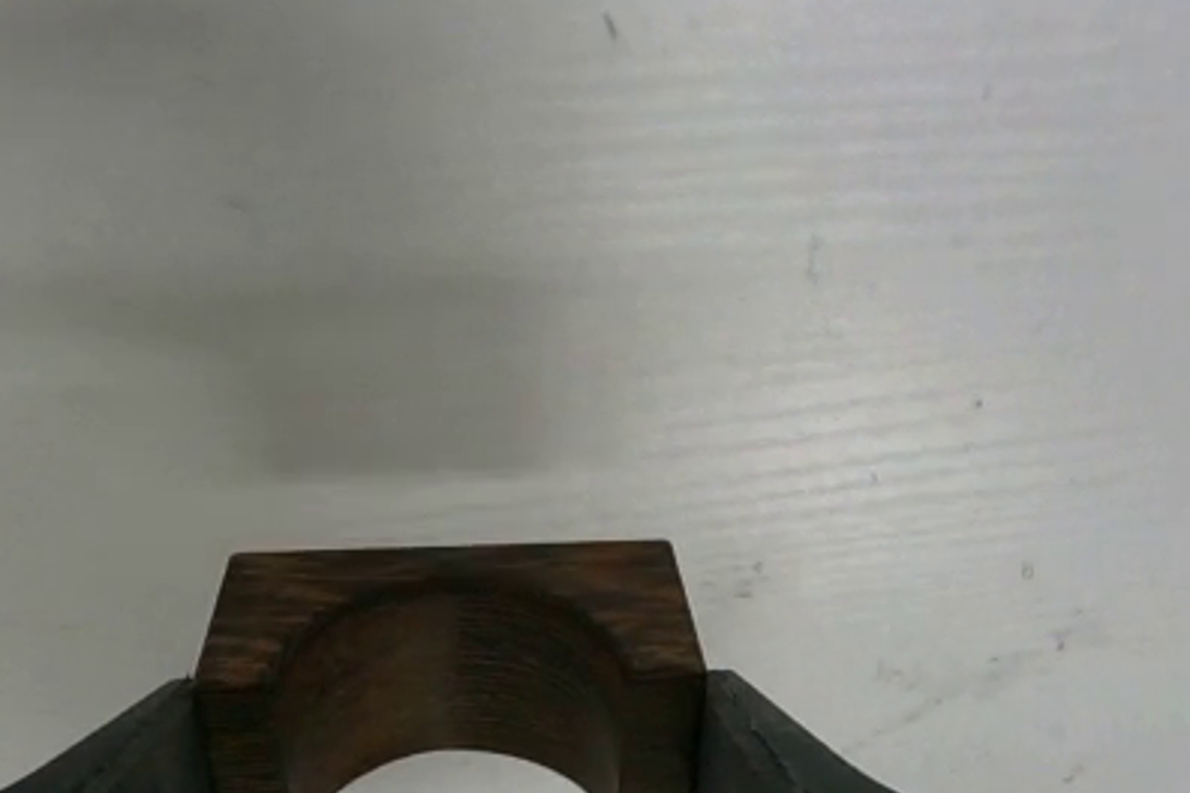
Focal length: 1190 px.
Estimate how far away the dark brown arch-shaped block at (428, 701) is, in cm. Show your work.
Actual span ≈ 5.8 cm
Edges: (200, 709), (701, 693)
Apparent span = √((701 - 200)² + (709 - 693)²) = 501 px
Distance from the camera = focal length · actual span / apparent span = 1190 · 5.8 / 501 = 13.8 cm
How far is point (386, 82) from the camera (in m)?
0.17
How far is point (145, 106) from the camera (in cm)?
17.0
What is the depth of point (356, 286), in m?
0.18
